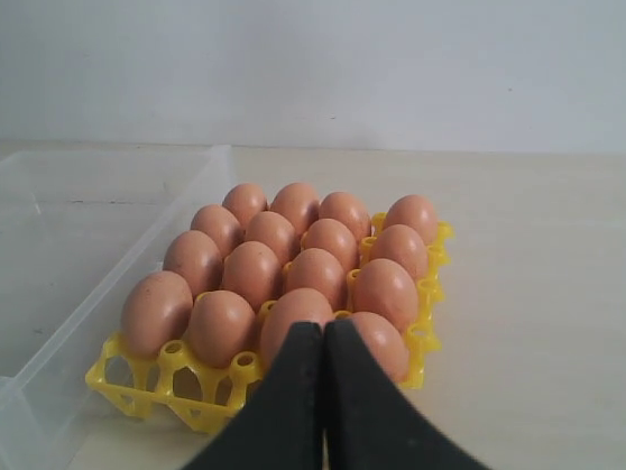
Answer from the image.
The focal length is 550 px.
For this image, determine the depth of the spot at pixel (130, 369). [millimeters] about 357 mm
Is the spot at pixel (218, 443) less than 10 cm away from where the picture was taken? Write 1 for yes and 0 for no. 1
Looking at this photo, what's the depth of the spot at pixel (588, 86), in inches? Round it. about 24 in
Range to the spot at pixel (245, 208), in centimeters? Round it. about 47 cm
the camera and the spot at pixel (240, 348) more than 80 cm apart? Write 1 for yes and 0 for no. 0
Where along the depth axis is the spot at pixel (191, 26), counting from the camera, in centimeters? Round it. about 66 cm
